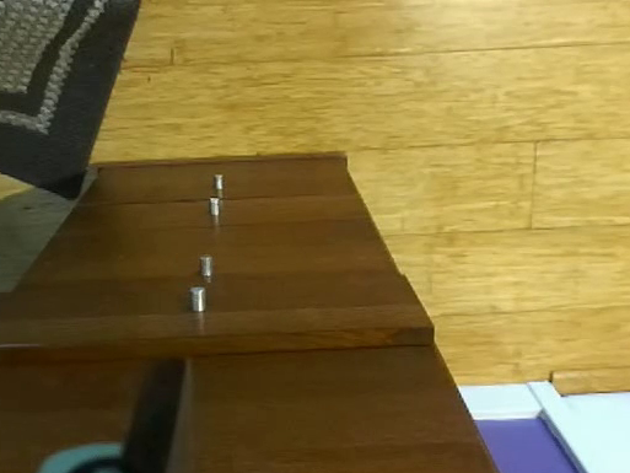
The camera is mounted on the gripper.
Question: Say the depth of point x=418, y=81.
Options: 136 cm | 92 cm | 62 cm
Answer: 136 cm

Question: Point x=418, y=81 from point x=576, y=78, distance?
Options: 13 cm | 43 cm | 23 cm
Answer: 23 cm

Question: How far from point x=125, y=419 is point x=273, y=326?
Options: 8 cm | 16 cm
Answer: 16 cm

